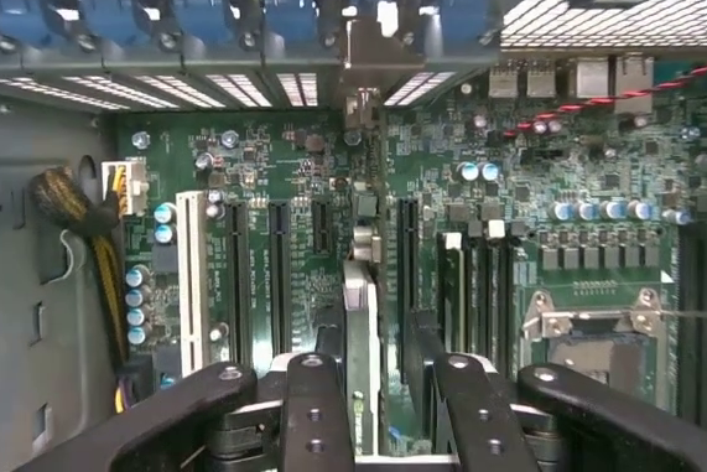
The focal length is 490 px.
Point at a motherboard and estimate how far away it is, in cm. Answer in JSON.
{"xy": [518, 217], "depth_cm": 23.8}
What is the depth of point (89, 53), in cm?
12.1
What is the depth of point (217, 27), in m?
0.114
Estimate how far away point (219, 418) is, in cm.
9.2
